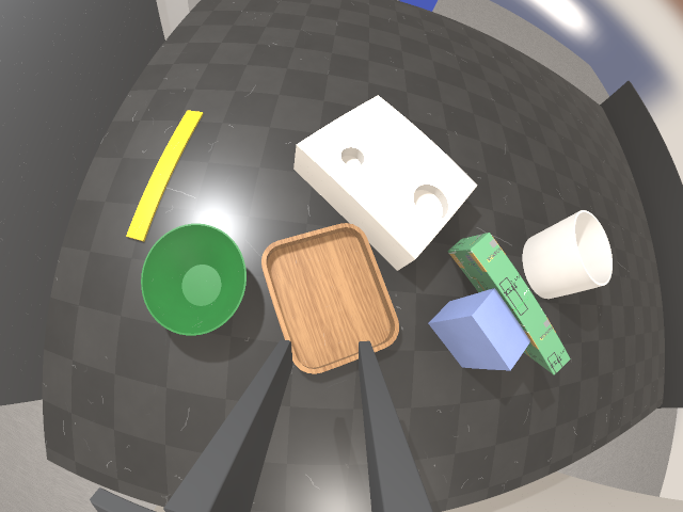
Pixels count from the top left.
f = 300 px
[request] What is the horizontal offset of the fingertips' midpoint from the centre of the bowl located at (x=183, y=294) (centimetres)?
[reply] 11.5 cm
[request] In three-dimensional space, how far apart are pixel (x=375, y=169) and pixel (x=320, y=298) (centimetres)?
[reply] 13.3 cm
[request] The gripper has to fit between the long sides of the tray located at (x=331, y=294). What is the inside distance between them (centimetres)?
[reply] 9.4 cm
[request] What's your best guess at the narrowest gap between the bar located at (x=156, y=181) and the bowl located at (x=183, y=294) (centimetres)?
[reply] 4.7 cm
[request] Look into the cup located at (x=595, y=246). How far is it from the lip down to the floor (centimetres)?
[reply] 8.7 cm
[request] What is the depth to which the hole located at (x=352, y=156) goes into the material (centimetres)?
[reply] 1.4 cm
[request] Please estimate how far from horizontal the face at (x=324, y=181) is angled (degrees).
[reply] 90 deg
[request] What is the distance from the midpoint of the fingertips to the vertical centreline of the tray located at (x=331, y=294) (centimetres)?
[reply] 5.1 cm
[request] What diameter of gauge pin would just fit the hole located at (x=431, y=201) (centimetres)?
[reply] 3.9 cm
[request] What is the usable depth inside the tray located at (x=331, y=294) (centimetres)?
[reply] 1.2 cm
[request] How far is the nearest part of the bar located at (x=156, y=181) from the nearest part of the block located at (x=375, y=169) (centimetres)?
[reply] 13.1 cm
